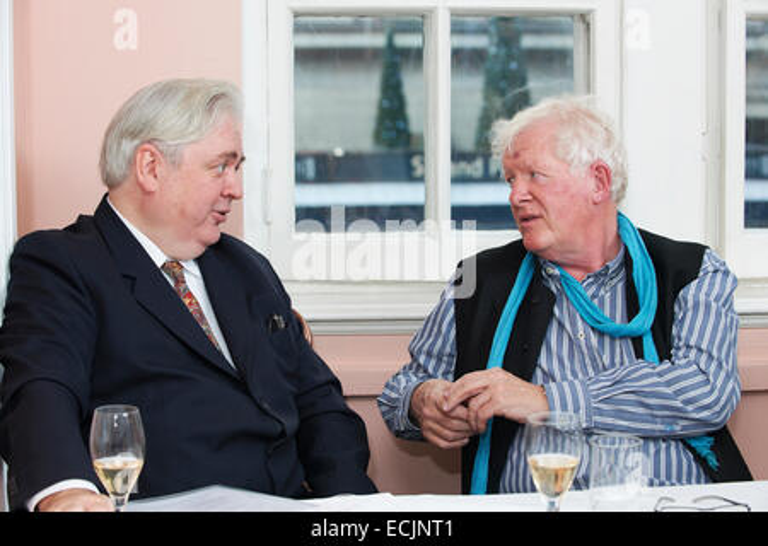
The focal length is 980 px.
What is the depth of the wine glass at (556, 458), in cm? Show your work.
Endpoints: (553, 425), (553, 511)
Real span ~ 10.9 cm
Span in pixels = 511 - 425 = 86 px
Distance from the camera = focal length * real span / span in pixels = 980 * 10.9 / 86 = 124.2 cm
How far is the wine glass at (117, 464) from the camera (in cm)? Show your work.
Endpoints: (117, 404), (117, 511)
Real span ~ 13.9 cm
Span in pixels = 511 - 404 = 107 px
Distance from the camera = focal length * real span / span in pixels = 980 * 13.9 / 107 = 127.3 cm
